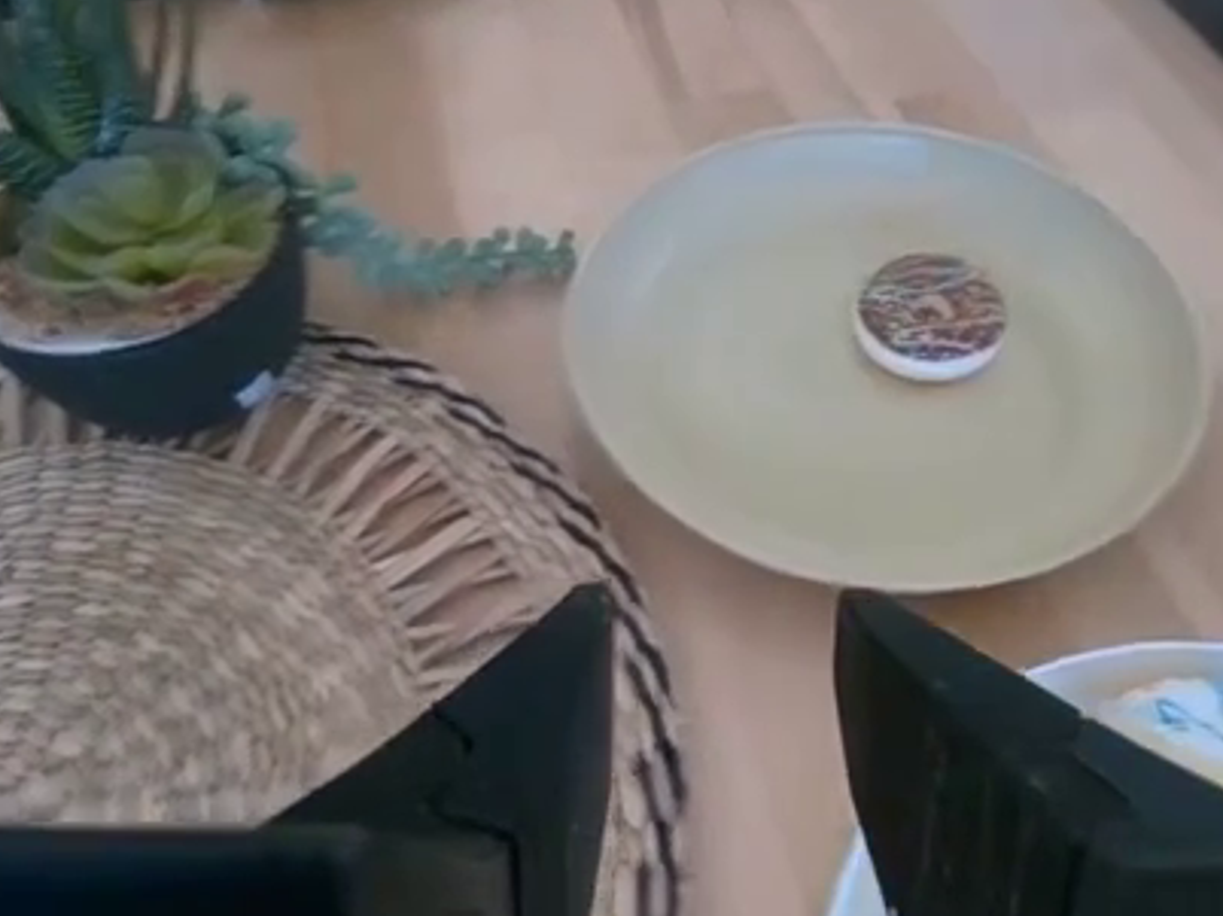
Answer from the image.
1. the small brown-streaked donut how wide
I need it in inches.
1.8
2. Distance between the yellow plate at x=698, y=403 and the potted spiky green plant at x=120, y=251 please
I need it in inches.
6.7
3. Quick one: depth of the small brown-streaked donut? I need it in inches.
12.6
